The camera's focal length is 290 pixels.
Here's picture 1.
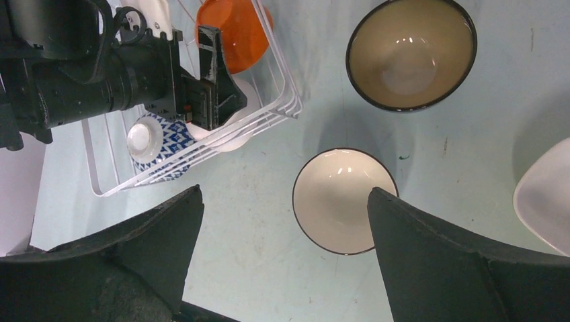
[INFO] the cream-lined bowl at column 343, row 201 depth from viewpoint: 0.365m
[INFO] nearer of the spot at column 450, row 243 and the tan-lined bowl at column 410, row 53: the spot at column 450, row 243
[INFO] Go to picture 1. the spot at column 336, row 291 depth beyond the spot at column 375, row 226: 0.226m
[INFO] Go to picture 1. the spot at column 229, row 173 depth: 0.442m
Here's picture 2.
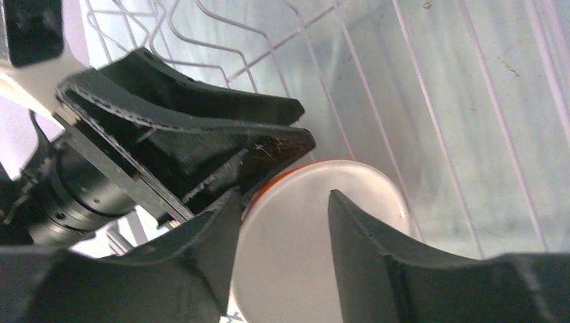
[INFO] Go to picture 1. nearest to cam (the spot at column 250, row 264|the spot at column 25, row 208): the spot at column 250, row 264
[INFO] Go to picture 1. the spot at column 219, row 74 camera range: 0.301m
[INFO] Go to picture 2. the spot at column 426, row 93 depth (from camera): 0.186m
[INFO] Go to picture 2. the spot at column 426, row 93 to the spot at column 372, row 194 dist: 0.078m
